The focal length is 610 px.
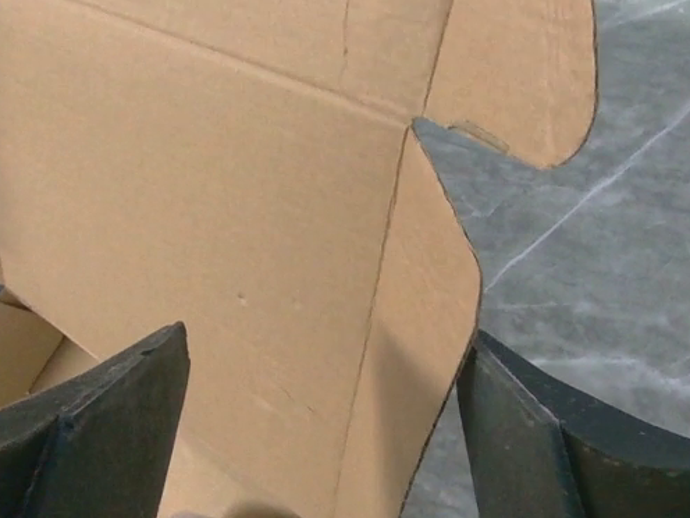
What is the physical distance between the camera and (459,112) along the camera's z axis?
0.13 meters

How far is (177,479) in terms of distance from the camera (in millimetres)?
353

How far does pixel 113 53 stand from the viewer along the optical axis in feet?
0.71

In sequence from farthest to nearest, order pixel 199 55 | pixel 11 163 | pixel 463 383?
pixel 11 163 > pixel 199 55 > pixel 463 383

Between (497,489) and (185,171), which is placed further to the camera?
(185,171)

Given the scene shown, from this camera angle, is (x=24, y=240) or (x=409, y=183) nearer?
(x=409, y=183)

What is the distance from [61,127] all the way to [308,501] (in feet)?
0.62

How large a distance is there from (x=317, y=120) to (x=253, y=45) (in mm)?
29

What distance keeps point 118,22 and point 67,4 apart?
0.03m

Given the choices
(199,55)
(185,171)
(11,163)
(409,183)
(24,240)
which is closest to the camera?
(409,183)

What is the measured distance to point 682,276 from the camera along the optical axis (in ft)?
0.93

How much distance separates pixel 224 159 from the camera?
7.89 inches

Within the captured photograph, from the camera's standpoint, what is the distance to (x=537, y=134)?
0.12 meters

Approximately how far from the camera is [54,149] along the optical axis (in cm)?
26.8

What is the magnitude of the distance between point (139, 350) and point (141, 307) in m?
0.16

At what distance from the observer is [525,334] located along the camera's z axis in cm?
30.6

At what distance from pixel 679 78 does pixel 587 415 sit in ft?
0.98

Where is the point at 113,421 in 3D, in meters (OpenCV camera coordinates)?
(-0.038, 0.027, 0.099)

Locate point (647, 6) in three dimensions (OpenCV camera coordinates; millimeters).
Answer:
(172, -143, 341)

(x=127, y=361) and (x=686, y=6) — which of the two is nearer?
(x=127, y=361)

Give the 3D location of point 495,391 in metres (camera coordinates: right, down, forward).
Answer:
(0.027, 0.023, 0.106)

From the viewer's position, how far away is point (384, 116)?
0.504 ft

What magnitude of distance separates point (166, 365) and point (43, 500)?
0.170 ft
